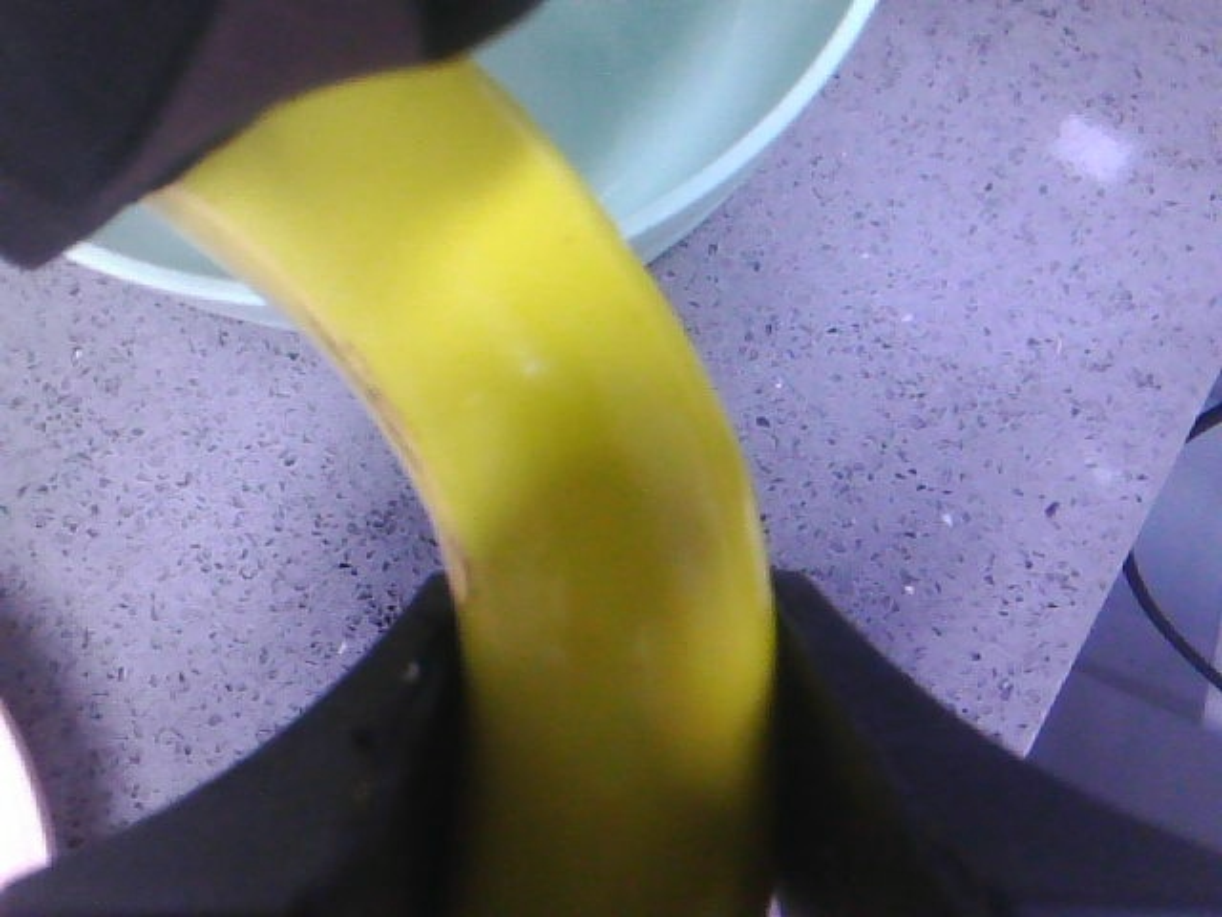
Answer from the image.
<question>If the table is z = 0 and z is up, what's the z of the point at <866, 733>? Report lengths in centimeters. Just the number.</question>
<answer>15.1</answer>
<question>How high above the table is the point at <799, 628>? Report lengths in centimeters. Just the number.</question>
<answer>13.0</answer>
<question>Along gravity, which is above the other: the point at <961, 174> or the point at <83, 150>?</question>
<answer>point at <83, 150></answer>
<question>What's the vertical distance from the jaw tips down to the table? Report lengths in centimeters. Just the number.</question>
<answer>10.8</answer>
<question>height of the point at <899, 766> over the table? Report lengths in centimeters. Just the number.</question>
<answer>15.5</answer>
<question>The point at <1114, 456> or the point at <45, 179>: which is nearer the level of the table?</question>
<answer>point at <1114, 456></answer>
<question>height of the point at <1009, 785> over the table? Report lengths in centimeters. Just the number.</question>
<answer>15.5</answer>
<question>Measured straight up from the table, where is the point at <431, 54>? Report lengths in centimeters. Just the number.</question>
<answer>14.5</answer>
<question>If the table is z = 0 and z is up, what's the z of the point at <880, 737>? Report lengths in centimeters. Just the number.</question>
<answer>15.1</answer>
